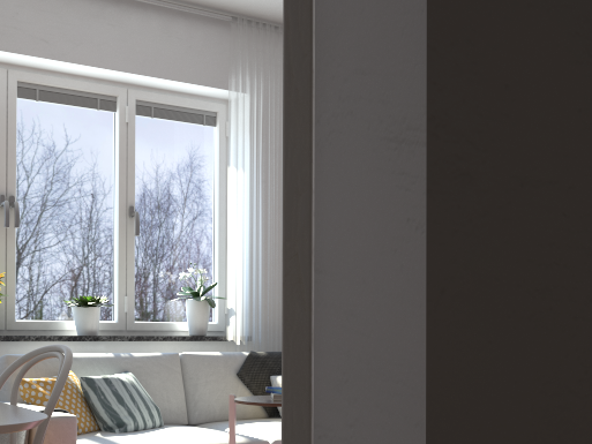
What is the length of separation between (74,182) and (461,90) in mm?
5501

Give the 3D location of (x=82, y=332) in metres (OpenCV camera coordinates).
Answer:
(-1.20, 0.62, 5.67)

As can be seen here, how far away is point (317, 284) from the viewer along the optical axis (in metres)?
0.67

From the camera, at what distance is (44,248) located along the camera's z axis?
578 centimetres

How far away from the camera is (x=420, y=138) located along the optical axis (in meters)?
0.60

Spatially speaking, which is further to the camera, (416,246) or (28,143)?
(28,143)

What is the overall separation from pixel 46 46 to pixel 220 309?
1.94 m

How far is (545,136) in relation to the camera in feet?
2.19

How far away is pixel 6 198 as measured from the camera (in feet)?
18.5

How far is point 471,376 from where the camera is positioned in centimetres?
61

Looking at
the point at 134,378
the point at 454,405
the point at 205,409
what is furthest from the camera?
the point at 205,409

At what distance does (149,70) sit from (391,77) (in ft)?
18.2

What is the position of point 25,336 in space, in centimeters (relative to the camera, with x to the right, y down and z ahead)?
(-144, 61, 536)

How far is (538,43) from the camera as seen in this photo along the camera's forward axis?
67 centimetres

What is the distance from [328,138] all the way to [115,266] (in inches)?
216

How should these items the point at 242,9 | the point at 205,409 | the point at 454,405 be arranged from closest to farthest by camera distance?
the point at 454,405, the point at 205,409, the point at 242,9

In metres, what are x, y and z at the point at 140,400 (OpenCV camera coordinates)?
(-0.78, 0.90, 5.05)

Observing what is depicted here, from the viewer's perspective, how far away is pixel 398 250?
611 mm

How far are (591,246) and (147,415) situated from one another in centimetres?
453

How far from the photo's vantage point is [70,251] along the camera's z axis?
5886 millimetres

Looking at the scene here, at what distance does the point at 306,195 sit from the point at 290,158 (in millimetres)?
27

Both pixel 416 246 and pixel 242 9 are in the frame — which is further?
pixel 242 9

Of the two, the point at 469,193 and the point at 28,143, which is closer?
the point at 469,193
